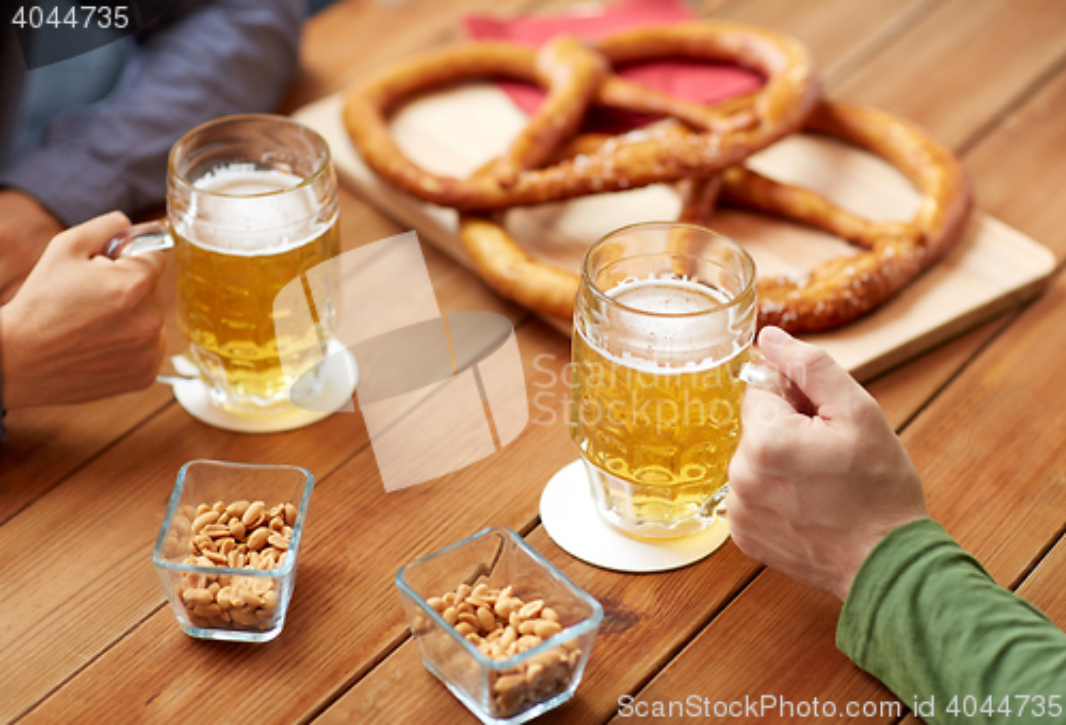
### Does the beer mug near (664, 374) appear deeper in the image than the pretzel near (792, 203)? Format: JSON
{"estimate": false}

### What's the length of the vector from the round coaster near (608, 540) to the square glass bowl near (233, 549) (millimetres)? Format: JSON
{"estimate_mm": 190}

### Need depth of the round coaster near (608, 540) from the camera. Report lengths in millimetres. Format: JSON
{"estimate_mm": 823}

